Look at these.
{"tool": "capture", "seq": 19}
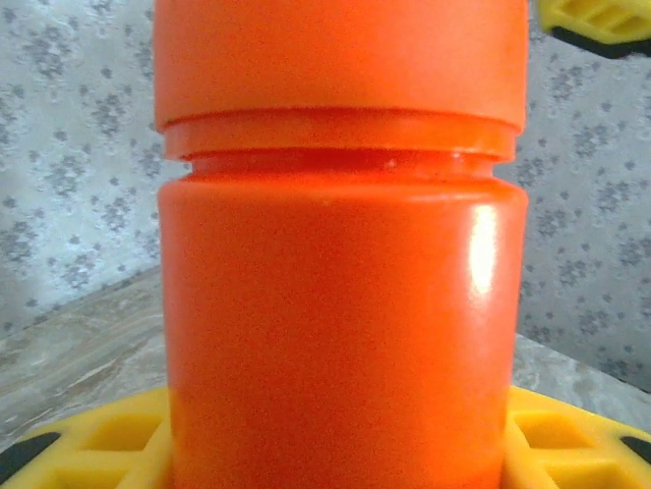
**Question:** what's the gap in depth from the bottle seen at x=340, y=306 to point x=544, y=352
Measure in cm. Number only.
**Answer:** 54.7

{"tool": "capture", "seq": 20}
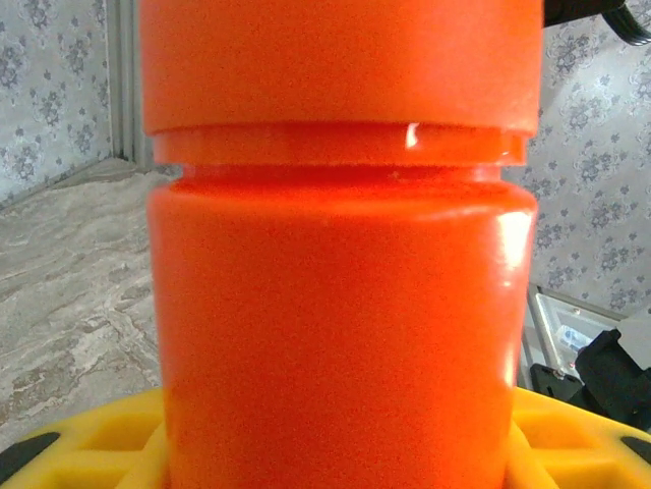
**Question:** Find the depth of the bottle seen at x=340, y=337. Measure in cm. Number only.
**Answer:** 4.6

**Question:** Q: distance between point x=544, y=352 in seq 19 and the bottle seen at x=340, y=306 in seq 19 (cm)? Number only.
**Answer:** 65.1

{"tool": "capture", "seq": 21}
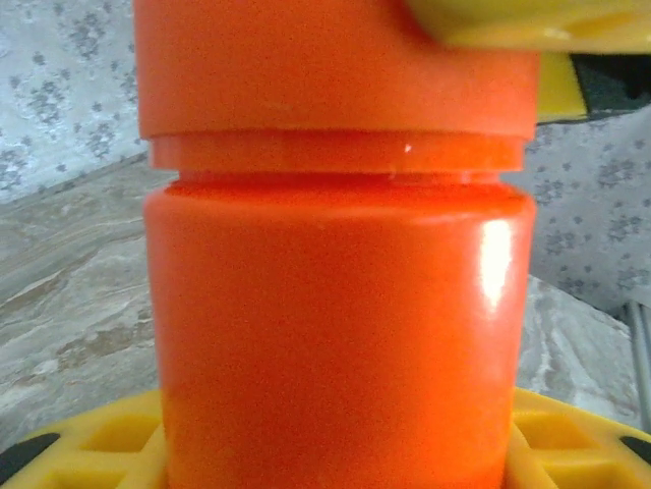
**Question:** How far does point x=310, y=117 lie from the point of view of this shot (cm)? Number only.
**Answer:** 4.2

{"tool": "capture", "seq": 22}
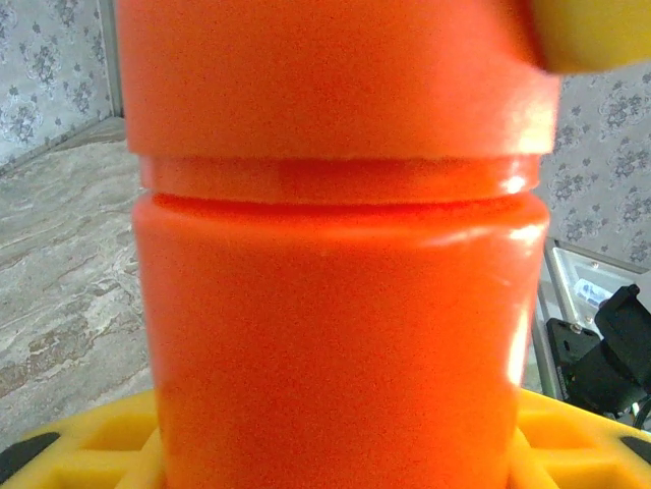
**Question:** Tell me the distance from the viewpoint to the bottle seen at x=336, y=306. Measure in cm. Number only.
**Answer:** 4.4

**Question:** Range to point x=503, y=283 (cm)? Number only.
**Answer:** 4.8

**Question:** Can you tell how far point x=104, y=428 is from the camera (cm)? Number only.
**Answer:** 6.4

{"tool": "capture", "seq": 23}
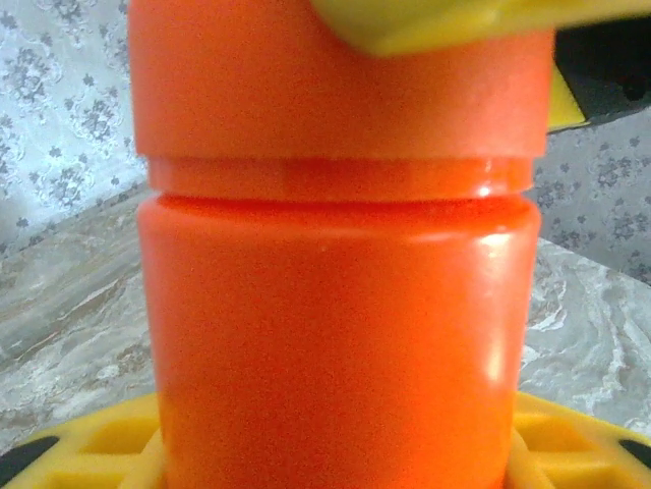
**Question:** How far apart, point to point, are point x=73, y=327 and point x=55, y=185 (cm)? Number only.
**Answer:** 18.3

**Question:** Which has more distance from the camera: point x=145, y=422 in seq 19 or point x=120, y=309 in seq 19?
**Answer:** point x=120, y=309 in seq 19

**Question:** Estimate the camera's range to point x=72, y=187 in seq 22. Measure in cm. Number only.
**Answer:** 51.9

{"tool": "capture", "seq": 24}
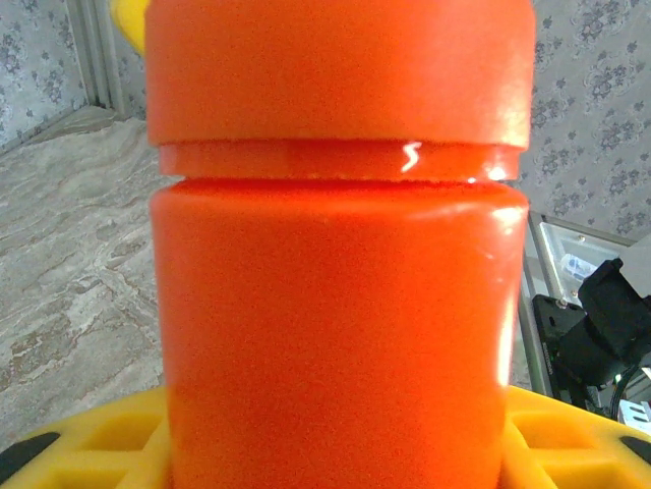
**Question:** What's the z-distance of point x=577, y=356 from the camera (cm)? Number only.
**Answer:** 43.3

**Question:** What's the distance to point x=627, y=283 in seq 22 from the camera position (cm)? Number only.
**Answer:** 64.7

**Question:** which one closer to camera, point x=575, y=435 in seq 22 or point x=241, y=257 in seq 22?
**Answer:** point x=241, y=257 in seq 22

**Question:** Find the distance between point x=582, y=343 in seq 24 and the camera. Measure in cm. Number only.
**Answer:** 42.6

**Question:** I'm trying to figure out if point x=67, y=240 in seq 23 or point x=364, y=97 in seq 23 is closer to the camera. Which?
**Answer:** point x=364, y=97 in seq 23

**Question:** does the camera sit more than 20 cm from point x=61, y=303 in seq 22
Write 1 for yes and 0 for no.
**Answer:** 1

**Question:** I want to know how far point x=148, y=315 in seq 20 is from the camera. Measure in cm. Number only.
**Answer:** 44.6

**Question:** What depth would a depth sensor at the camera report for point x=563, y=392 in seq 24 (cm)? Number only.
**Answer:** 42.9

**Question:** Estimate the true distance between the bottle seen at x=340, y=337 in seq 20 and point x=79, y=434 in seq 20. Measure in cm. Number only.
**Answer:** 4.7

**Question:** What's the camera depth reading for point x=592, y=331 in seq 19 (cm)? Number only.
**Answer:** 63.4

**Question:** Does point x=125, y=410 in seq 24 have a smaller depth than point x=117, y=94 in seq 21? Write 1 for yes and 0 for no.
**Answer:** 1

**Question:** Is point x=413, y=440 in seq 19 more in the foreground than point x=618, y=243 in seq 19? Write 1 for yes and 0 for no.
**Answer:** 1

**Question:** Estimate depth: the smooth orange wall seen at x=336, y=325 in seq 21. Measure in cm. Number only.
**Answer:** 4.5

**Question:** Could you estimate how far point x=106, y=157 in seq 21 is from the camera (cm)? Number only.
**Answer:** 54.3

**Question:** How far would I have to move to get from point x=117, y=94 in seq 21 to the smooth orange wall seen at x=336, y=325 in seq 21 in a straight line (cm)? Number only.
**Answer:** 57.9

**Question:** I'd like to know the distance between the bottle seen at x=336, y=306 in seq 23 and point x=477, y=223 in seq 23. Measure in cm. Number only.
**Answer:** 1.9

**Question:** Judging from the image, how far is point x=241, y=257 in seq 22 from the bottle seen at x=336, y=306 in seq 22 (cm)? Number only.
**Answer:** 1.2

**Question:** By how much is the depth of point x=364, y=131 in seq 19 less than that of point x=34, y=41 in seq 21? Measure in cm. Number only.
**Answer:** 35.4

